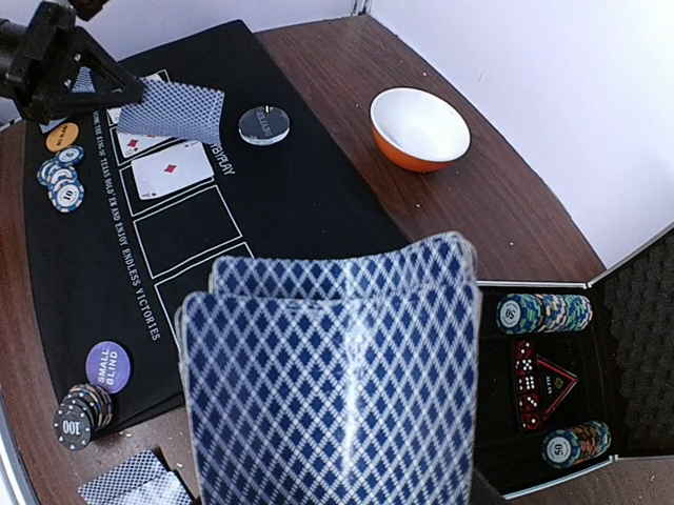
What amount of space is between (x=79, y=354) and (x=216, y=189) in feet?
0.693

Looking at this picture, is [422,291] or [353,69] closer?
[422,291]

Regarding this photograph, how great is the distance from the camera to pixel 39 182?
1.024ft

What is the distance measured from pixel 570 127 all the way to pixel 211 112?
0.432 meters

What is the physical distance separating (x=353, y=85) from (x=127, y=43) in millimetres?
357

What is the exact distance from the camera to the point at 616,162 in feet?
1.147

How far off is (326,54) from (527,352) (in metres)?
0.492

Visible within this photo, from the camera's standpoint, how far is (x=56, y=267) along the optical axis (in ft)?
0.912

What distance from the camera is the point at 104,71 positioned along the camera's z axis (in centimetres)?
20.7

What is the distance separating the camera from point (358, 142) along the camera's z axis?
1.366ft

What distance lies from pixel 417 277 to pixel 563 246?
0.439 metres

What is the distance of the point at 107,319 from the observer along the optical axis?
0.270 meters

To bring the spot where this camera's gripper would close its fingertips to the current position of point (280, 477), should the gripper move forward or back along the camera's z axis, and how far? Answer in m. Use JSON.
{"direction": "back", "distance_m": 0.042}

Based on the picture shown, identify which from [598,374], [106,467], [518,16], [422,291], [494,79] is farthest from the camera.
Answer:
[494,79]

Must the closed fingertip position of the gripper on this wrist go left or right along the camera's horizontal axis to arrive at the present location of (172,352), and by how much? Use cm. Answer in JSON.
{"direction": "left", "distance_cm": 14.4}

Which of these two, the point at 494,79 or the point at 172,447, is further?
the point at 494,79

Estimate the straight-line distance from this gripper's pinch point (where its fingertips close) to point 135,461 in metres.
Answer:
0.238

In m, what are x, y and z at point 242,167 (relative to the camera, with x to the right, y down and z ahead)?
(-0.106, -0.088, 0.366)

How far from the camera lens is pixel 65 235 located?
295 millimetres

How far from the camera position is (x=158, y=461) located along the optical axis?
0.740 feet

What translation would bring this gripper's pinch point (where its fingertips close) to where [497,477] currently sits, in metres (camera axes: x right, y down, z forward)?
(0.135, 0.144, 0.156)

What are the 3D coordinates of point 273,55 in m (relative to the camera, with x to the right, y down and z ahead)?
(-0.103, -0.294, 0.477)

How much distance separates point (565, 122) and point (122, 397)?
58.5 centimetres

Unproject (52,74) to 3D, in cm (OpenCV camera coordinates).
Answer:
(-20.1, -12.2, 16.9)

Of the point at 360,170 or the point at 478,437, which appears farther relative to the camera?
the point at 360,170

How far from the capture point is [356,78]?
47.8 cm

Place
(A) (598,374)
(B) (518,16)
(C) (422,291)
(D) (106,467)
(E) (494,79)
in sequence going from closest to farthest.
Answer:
(C) (422,291)
(D) (106,467)
(A) (598,374)
(B) (518,16)
(E) (494,79)
